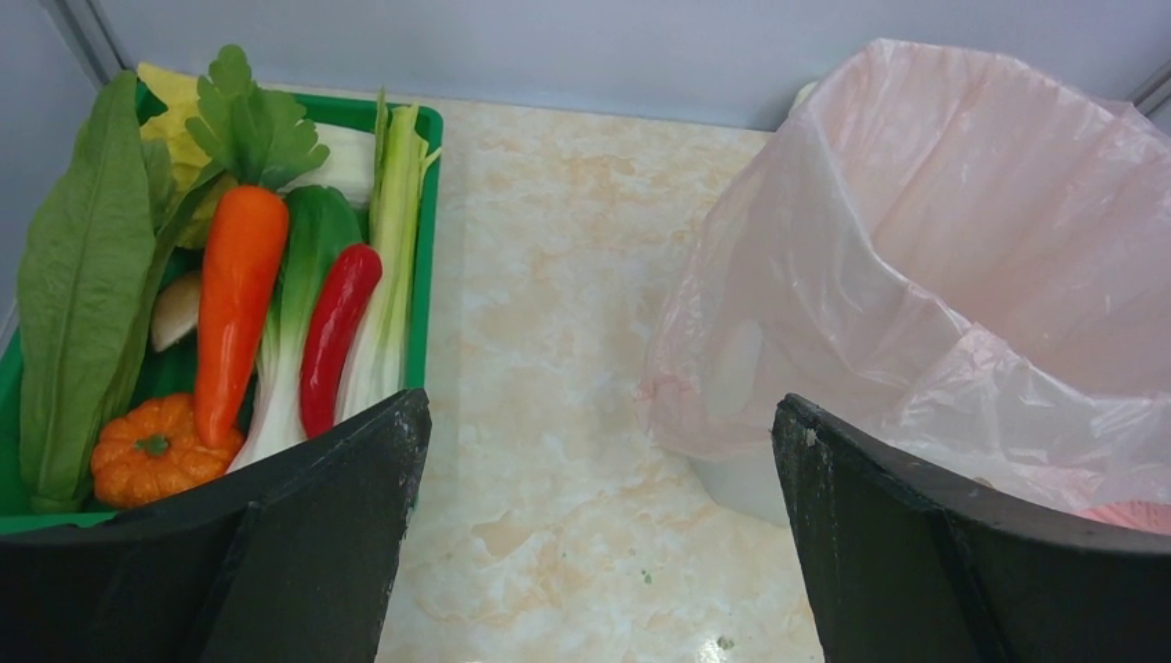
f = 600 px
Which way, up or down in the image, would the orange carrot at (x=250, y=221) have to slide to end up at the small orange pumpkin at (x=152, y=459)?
down

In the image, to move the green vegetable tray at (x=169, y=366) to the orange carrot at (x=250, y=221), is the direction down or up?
up

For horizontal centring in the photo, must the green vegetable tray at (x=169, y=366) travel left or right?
right

